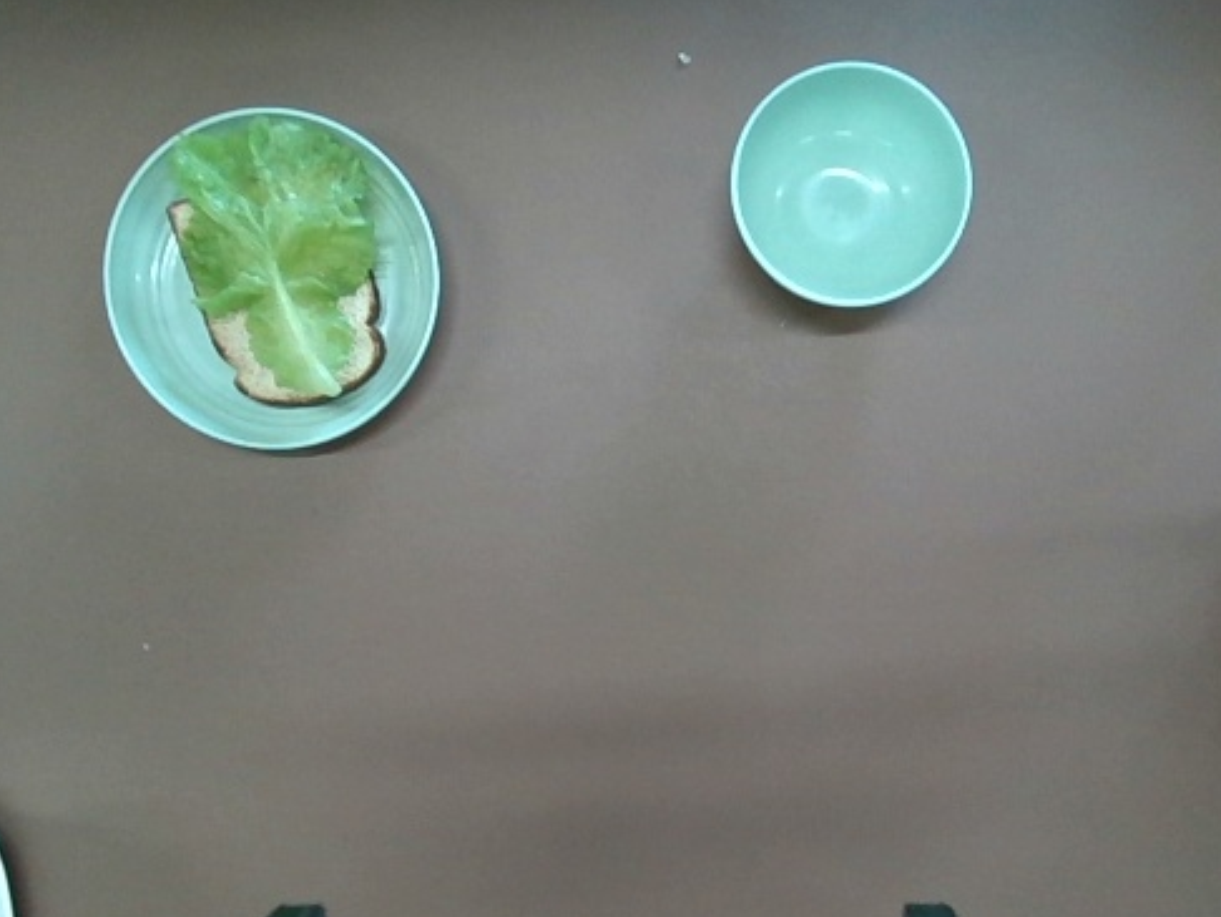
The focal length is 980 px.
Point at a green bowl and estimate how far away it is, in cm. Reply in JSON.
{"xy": [852, 169], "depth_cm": 57.9}
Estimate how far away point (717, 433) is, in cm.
60.3
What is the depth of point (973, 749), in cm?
61.5
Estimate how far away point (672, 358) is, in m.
0.600
